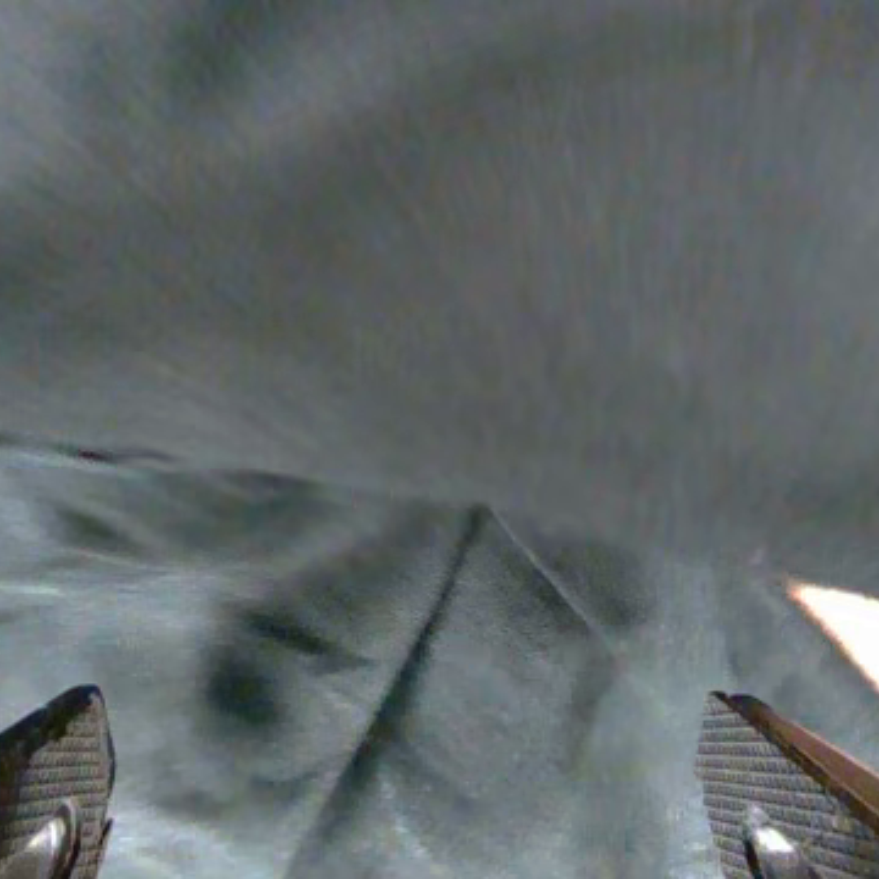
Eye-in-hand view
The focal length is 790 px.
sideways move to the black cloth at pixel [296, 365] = left by 1.7 cm
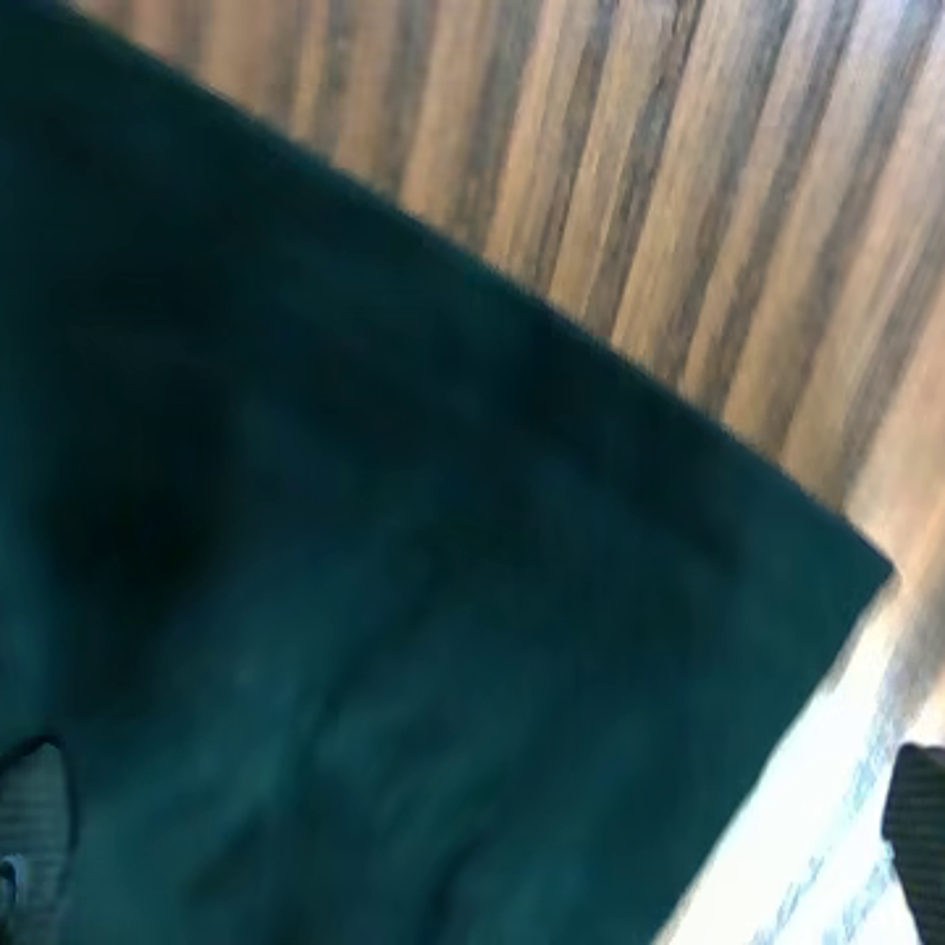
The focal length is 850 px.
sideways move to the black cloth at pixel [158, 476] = left by 3.8 cm
